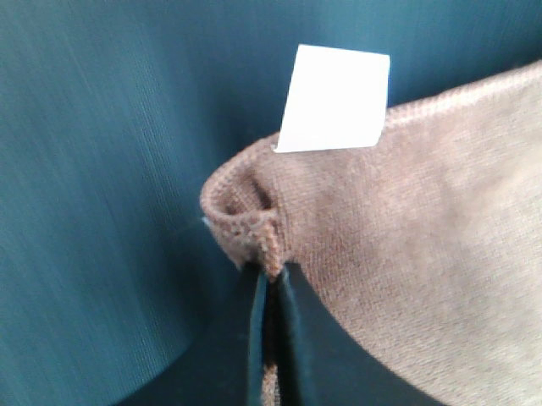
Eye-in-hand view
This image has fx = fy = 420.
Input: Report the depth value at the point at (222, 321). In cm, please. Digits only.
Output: 8.5
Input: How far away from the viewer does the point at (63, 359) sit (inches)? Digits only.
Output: 7.9
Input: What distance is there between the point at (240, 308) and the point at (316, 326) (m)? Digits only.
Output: 0.017
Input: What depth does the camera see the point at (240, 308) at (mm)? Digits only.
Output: 90
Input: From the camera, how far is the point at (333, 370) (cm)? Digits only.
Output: 6.8
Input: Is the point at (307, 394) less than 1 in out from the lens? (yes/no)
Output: No.
